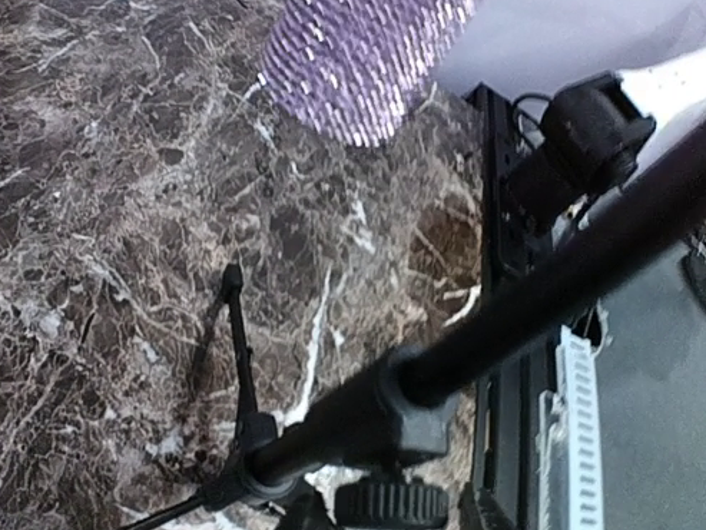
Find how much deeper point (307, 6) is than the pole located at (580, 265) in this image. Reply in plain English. Relative to the pole located at (580, 265), point (307, 6) is further back by 0.029 m.
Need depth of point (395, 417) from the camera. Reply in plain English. The camera is separated from point (395, 417) by 0.083 m.
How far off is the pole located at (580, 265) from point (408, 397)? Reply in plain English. The distance of point (408, 397) from the pole located at (580, 265) is about 0.040 m.
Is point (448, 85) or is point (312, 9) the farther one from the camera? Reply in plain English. Comparing point (448, 85) with point (312, 9), the object at greater depth is point (448, 85).
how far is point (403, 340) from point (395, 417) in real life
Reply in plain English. From point (395, 417) to point (403, 340) it is 0.221 m.
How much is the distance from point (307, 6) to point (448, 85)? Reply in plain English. The straight-line distance between point (307, 6) and point (448, 85) is 0.560 m.
